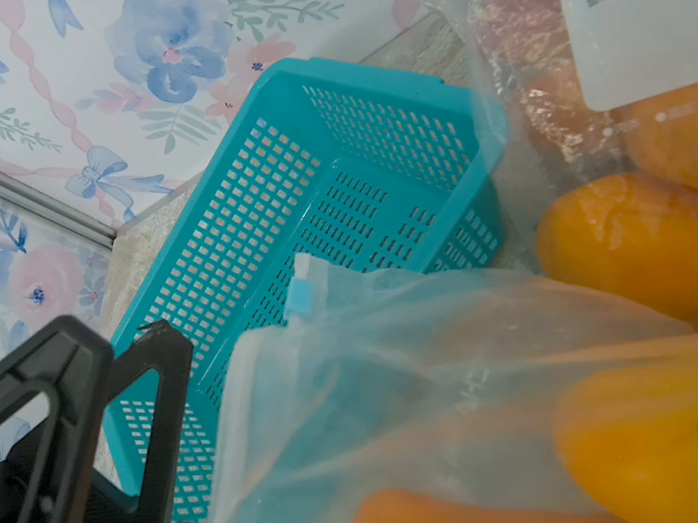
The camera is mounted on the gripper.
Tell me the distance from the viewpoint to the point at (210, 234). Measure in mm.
It's roughly 482 millimeters from the lens.
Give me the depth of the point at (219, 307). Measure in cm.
I'd estimate 51.0 centimeters.
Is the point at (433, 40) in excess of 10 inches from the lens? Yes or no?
yes
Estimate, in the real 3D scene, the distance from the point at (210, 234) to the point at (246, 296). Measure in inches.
About 3.0 inches, straight-line.
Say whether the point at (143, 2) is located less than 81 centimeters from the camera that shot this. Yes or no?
yes
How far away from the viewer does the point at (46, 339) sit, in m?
That's 0.098 meters.
